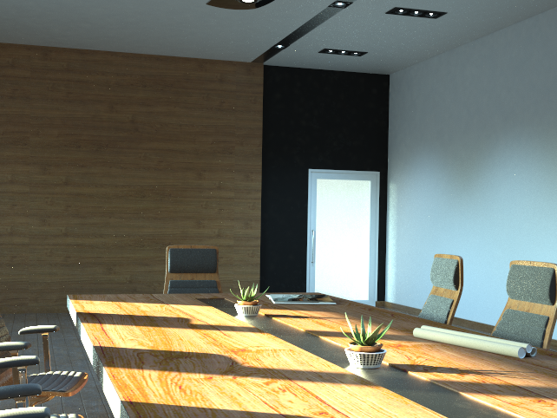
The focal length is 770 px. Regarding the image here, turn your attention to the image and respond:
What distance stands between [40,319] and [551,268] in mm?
7608

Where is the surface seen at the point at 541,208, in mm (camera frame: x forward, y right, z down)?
(8673, 2934, -1)

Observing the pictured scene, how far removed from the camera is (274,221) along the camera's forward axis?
38.6ft

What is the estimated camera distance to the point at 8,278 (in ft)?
34.3

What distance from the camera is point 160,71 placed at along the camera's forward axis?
11166 millimetres

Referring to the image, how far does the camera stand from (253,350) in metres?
2.95

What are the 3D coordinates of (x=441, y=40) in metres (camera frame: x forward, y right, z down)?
(10.11, 2.10, -2.18)

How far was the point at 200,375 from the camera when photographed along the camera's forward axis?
2.45 m

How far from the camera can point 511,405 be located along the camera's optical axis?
212cm

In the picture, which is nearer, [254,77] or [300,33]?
[300,33]

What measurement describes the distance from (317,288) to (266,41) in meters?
3.95

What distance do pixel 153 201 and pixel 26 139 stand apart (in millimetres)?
1949

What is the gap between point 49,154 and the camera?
1066 cm

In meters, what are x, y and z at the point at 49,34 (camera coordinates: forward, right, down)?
(10.00, -2.97, -2.27)

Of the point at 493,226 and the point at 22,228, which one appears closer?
the point at 493,226

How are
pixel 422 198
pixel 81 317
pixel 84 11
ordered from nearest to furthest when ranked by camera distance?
pixel 81 317 < pixel 84 11 < pixel 422 198

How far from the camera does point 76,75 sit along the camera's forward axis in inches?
425

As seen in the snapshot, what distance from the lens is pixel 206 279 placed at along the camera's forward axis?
5.76 m

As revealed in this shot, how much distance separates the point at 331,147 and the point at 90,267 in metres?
4.13

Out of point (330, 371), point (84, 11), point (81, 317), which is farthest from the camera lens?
point (84, 11)

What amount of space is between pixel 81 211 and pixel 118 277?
109 centimetres

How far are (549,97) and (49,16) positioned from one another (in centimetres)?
581
